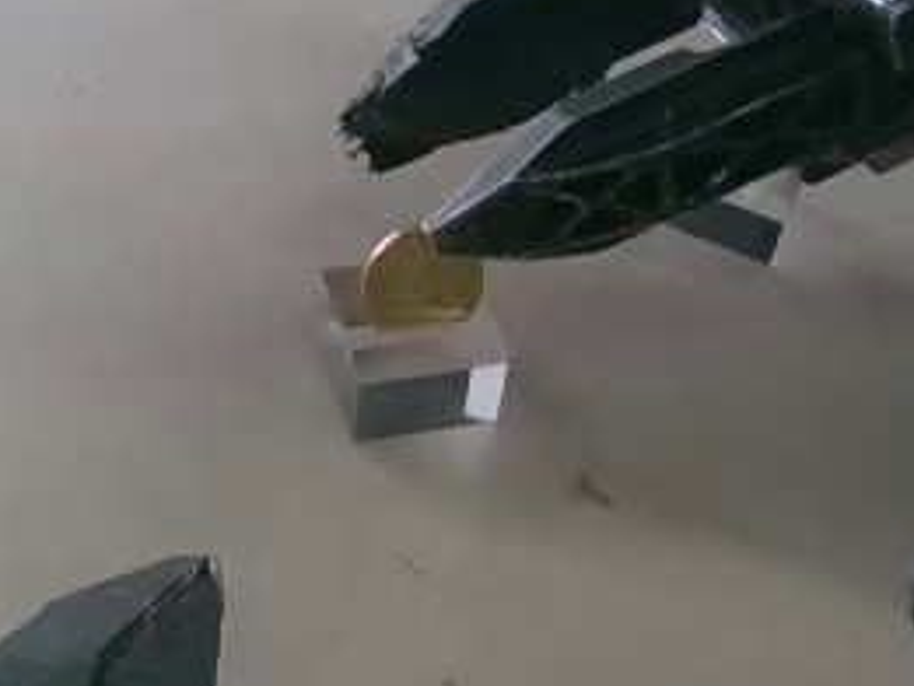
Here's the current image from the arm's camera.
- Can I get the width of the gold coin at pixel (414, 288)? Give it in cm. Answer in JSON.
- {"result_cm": 2.2}
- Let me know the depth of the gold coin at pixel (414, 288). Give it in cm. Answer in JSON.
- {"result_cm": 25.1}
